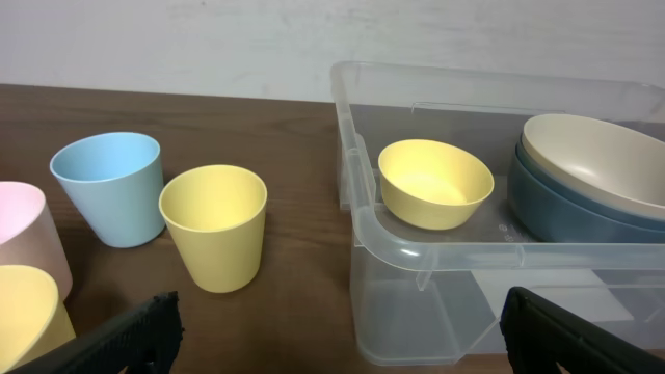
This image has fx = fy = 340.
Input: Reading the picture downward from its upper edge, which comes last, the blue cup near <107, 166> or the pale pinkish cup near <31, 245>?
Output: the pale pinkish cup
Input: To move the pale pinkish cup near <31, 245> toward the middle of the image, do I slide it right or left?
Output: right
Input: To push the pale pinkish cup near <31, 245> away from the gripper, which side of it should your hand go on, right or left, as seen from the camera?
Output: right
